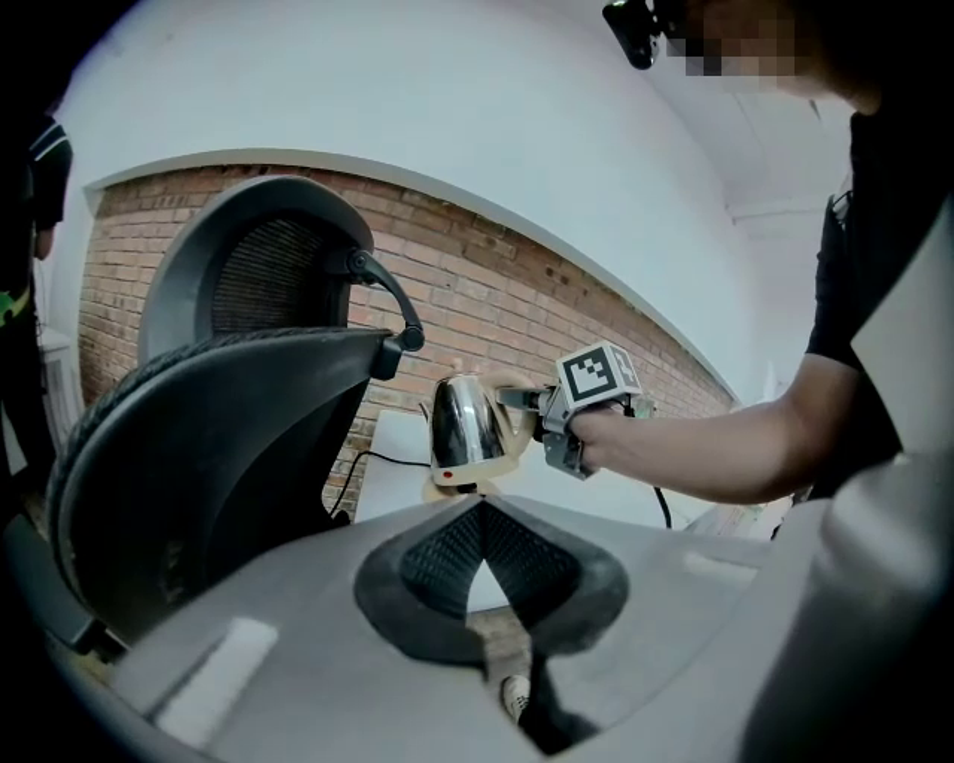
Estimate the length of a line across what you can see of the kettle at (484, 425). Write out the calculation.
Actual size ≈ 17.1 cm
Endpoints: (484, 374), (484, 480)
Size in the image = 480 - 374 = 106 px
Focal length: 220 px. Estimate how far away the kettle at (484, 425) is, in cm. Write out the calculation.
Depth = focal length * actual size / size in the image = 220 * 17.1 / 106 = 35.5 cm
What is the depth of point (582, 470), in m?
0.264
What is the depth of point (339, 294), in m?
0.199
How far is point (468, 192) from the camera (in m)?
0.515
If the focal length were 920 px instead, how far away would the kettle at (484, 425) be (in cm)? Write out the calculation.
Depth = focal length * actual size / size in the image = 920 * 17.1 / 106 = 148.4 cm
